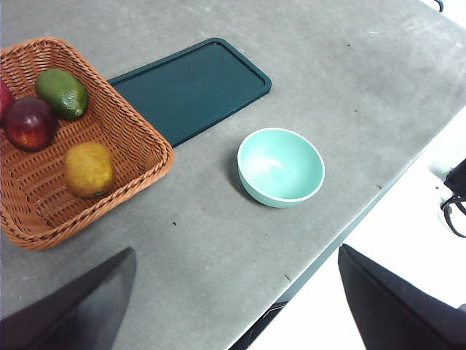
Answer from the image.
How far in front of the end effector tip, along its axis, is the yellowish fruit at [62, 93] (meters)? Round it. 0.34 m
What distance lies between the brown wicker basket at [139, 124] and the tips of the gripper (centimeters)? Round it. 34 cm
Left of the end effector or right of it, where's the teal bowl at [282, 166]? right
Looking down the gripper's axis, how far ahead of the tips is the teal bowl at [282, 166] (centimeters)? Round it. 36 cm
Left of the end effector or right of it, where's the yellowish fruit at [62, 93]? left
